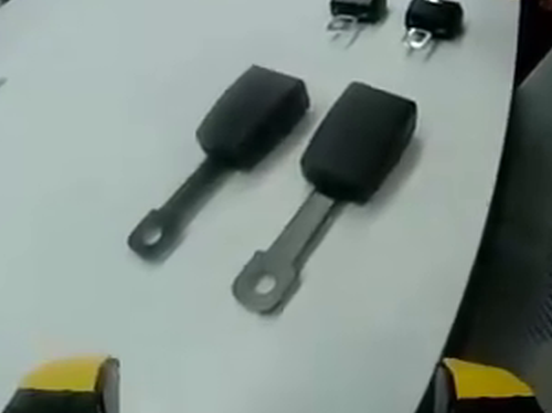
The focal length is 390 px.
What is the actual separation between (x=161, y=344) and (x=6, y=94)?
385 millimetres

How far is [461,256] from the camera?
7.67 inches

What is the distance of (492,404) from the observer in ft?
0.26

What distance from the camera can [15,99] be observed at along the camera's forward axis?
0.36m

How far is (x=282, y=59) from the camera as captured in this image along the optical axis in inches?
12.44

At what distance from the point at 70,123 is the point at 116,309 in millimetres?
196

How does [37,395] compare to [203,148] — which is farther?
[203,148]

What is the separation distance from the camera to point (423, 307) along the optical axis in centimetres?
18.4

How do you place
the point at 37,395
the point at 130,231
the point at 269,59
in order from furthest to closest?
the point at 269,59 > the point at 130,231 > the point at 37,395

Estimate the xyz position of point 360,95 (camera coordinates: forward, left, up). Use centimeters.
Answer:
(23.5, -5.4, 6.9)

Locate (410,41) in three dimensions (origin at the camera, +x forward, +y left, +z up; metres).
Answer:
(0.309, -0.121, 0.145)

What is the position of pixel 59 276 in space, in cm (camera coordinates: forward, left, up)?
(22.4, 14.1, -4.9)

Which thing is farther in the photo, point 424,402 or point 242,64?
point 242,64

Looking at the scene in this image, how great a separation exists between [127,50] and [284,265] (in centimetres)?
30.6

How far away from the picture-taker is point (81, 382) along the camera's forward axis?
0.09m

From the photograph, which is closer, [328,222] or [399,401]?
[399,401]

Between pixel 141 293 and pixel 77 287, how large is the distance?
1.84 inches

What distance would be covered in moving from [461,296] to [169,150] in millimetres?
215

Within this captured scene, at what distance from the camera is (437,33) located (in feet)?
1.00

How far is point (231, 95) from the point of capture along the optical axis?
256 mm

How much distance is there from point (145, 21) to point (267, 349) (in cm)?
39.7

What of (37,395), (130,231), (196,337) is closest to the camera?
(37,395)

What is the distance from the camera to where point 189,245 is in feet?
0.74
